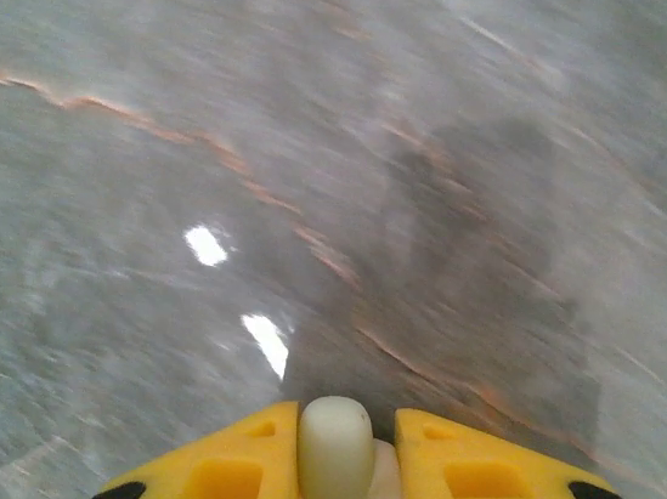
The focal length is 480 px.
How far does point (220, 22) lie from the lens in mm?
92

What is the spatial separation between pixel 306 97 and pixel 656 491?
3.80 inches

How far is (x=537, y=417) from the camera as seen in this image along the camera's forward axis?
86mm

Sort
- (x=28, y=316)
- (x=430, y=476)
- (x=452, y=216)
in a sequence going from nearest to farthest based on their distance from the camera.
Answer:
(x=430, y=476)
(x=452, y=216)
(x=28, y=316)

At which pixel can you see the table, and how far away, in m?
(447, 147), 0.084 m

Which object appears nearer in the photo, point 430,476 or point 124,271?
point 430,476

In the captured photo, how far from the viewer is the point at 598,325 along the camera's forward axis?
8.1cm

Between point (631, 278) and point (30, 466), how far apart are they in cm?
14.1

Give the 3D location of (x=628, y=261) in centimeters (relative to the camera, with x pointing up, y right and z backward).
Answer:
(-0.2, 5.1, -7.9)

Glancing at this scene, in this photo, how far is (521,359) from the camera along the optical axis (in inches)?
3.37

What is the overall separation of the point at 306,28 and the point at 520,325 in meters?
0.067

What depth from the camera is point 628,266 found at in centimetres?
7.9

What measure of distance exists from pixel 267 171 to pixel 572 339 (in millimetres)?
65

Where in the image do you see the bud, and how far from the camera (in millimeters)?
(334, 454), 82 millimeters

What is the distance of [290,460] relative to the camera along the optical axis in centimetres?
7.0

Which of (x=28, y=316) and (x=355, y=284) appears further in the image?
(x=28, y=316)

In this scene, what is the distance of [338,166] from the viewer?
0.294 ft

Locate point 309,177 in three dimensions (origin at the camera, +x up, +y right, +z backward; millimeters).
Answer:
(14, -5, -91)

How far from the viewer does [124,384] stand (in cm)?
10.9
